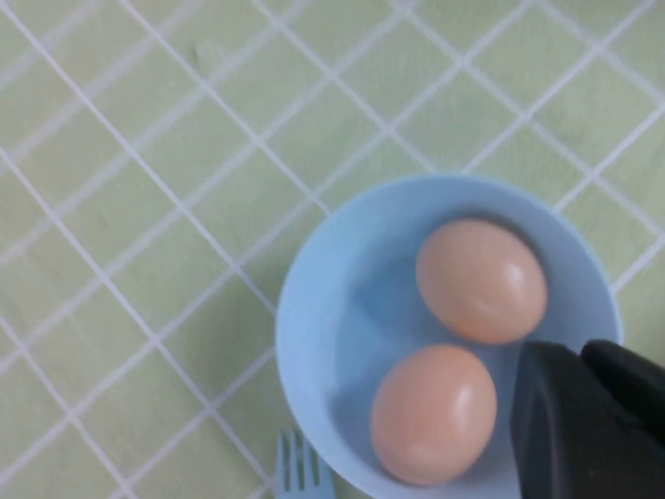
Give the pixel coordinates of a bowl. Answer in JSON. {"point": [312, 311]}
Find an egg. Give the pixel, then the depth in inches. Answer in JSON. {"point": [481, 280], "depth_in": 9}
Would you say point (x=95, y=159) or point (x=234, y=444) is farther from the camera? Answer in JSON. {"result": "point (x=95, y=159)"}
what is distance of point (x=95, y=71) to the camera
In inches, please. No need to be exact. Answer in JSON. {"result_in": 13}
